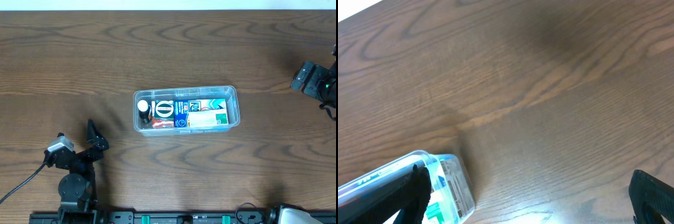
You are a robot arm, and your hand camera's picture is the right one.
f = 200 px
The TCP must translate sideways to align with the container @ (388, 172), by 7.7 inches to the left.
The along-axis distance from the fingertips to the container @ (388, 172) works out to 5.6 inches.
